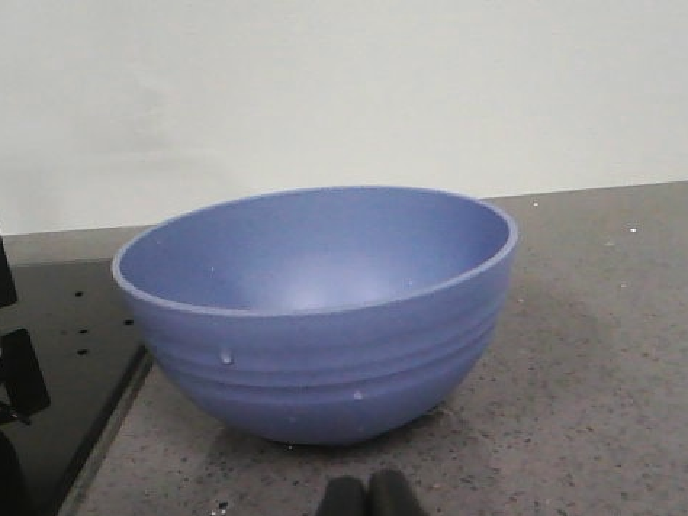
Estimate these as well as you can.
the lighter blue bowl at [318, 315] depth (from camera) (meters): 0.201
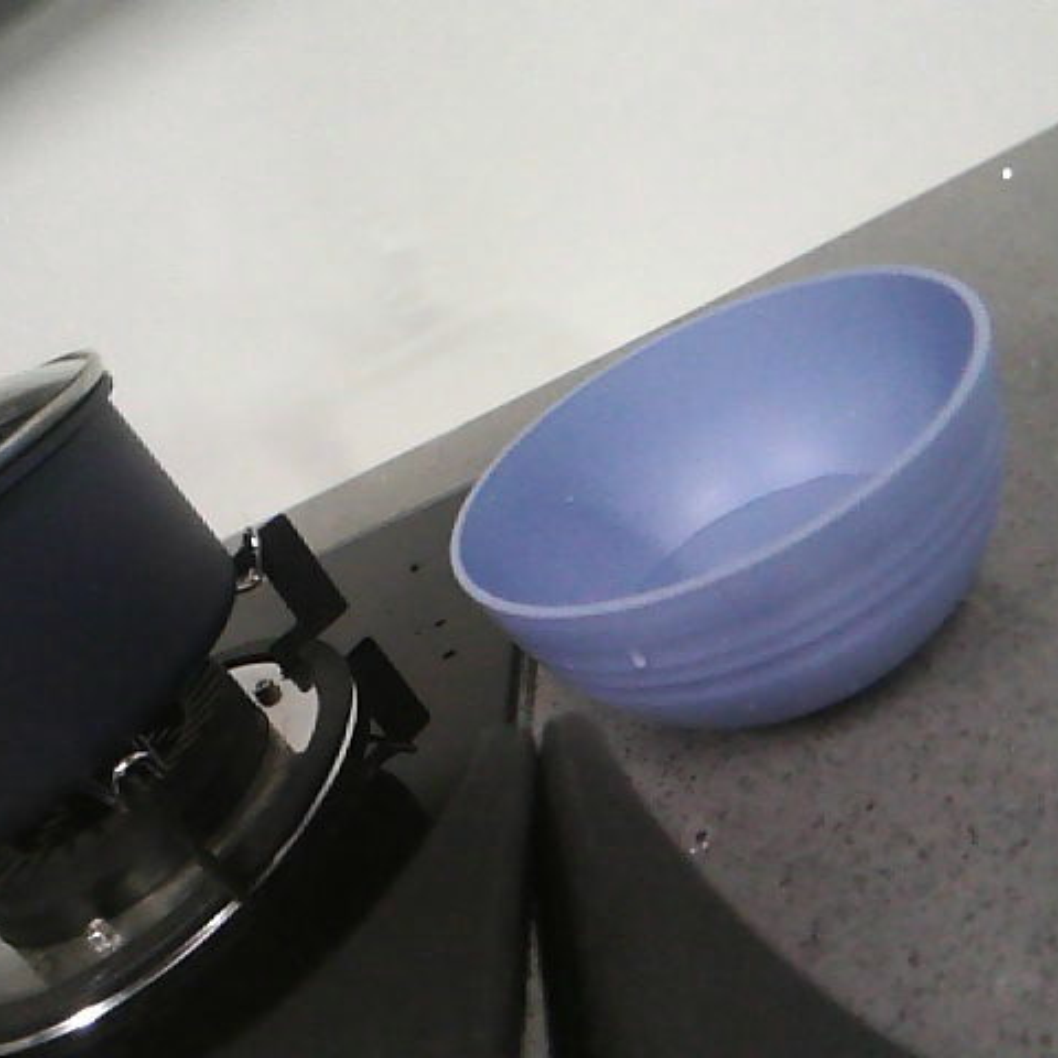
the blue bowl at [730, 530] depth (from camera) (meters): 0.347
